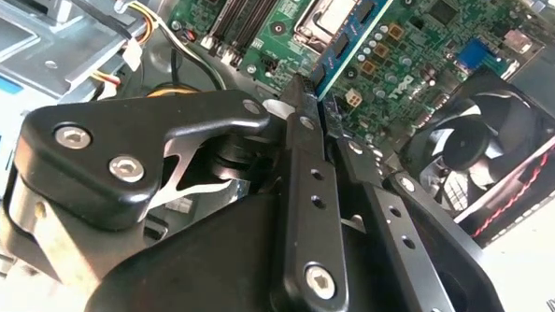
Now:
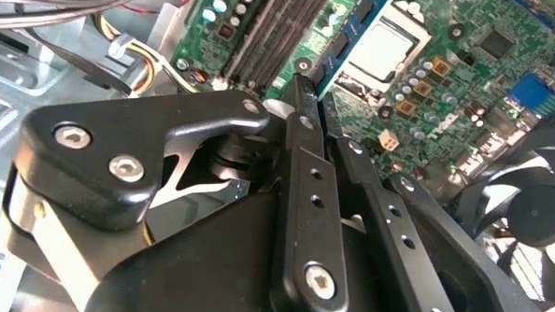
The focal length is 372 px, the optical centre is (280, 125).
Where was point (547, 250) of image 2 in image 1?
[470, 173]
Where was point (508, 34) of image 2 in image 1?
[452, 3]
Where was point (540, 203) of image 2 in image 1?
[467, 136]
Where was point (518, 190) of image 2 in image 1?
[453, 130]
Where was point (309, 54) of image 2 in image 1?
[283, 18]
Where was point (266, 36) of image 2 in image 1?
[246, 1]
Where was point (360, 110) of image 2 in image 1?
hidden
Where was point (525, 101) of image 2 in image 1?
[471, 63]
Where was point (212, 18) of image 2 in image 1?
out of view
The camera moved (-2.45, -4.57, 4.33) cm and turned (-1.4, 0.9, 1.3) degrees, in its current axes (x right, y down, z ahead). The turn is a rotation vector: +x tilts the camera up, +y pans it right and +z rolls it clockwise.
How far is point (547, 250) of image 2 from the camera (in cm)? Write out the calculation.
Same point in image 1: (470, 173)
Lens distortion: small
With the camera's turn undone = (470, 173) rotated by (1.4, -0.9, -1.3) degrees = (463, 159)
Disparity in y = 159 - 250 = -91 px
Pixels from centre = 159 - 125 = 34 px
Depth = (focal length * move down - pixels from centre * move ahead) / disparity = (372 * (-4.57) - 34 * 4.33) / (-91) = (-1700.04 - 147.22) / (-91) = -1847.26 / (-91) = 20.3 cm
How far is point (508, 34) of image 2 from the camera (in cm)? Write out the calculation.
Same point in image 1: (452, 3)
Lens distortion: small
With the camera's turn undone = (452, 3) rotated by (1.4, -0.9, -1.3) degrees = (443, -10)
Disparity in x = 443 - 508 = -65 px
Pixels from centre = 443 - 280 = 163 px
Depth = (focal length * move right - pixels from centre * move ahead) / disparity = (372 * (-2.45) - 163 * 4.33) / (-65) = (-911.4 - 705.79) / (-65) = -1617.19 / (-65) = 24.9 cm
